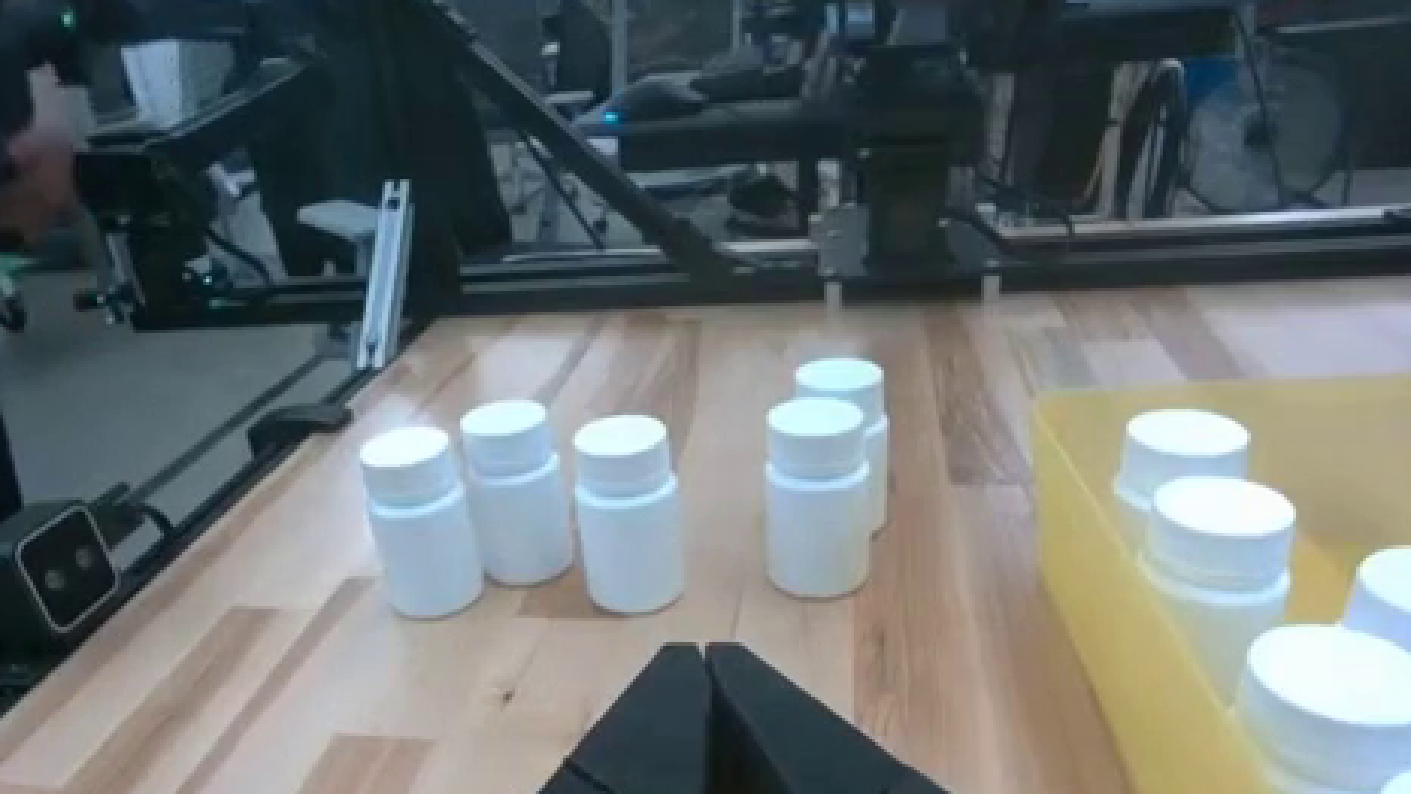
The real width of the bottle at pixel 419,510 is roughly 4 cm.
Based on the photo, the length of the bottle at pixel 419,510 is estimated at 8 cm.
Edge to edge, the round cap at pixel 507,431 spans 3 cm.
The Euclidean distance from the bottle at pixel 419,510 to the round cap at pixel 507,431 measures 5 cm.
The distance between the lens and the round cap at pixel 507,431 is 39 cm.
